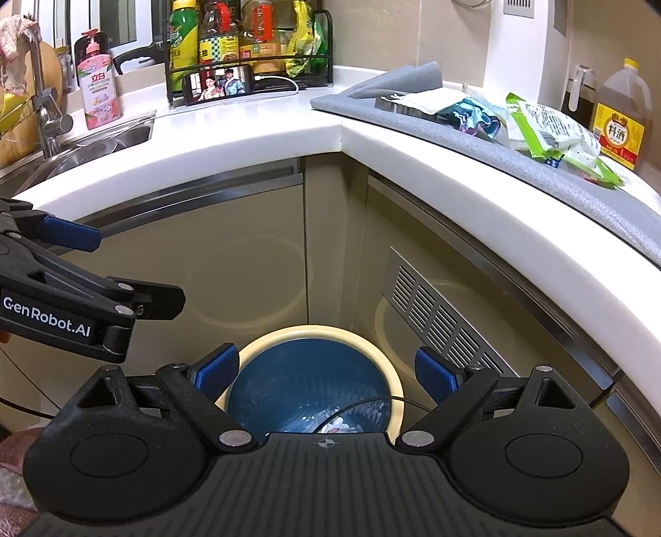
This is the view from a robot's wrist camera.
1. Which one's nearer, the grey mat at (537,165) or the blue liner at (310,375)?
The grey mat.
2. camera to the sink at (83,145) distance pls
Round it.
18 inches.
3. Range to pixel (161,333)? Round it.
16 inches.
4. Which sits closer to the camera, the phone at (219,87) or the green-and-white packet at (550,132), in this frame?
The green-and-white packet.
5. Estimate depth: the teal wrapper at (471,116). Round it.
12 inches.
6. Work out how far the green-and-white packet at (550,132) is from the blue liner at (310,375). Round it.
23 inches.
